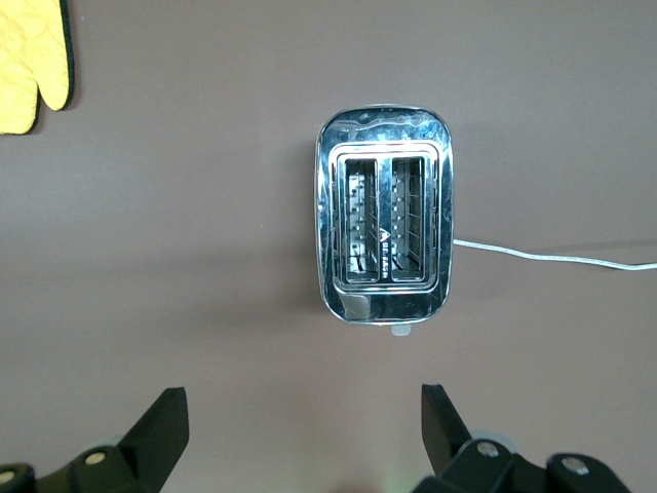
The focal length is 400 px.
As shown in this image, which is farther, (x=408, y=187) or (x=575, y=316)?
(x=575, y=316)

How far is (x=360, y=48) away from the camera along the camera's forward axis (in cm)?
58.9

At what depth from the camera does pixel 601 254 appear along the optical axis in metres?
0.63

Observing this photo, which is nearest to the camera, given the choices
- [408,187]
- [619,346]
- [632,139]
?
[408,187]

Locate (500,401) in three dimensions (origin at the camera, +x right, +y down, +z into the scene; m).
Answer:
(0.288, 0.260, 0.671)

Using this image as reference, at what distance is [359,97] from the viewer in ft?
1.97

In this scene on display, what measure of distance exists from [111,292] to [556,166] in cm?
74.2

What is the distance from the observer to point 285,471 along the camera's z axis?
70.1cm

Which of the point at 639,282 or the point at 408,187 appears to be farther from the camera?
the point at 639,282

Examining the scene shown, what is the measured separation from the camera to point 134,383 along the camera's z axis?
68.0 centimetres

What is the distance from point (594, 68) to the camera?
587 mm

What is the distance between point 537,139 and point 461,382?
41.0 centimetres

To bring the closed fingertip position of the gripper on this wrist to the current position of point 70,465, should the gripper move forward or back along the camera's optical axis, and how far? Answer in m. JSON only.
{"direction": "back", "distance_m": 0.061}

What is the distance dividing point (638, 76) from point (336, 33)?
45.4 centimetres

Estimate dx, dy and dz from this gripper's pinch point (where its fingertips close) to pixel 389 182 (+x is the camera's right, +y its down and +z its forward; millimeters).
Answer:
(76, -133, 278)

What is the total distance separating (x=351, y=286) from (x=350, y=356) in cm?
24.8

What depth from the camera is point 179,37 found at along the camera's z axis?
0.59 meters

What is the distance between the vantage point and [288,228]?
0.63 m

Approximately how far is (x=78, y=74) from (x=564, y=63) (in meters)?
0.73

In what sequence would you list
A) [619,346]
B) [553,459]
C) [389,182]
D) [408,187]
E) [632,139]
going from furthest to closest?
[619,346] → [632,139] → [408,187] → [389,182] → [553,459]

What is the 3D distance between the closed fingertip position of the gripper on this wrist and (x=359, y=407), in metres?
0.56

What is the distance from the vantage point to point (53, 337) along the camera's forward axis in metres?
0.67

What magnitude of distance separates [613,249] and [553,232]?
101 millimetres

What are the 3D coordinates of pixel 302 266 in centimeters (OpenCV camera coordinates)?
(-4.6, 3.0, 64.2)

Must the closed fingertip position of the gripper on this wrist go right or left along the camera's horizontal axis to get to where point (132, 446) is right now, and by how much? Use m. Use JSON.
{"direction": "left", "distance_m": 0.047}

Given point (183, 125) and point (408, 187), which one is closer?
point (408, 187)

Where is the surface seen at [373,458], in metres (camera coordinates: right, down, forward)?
(0.074, 0.369, 0.693)
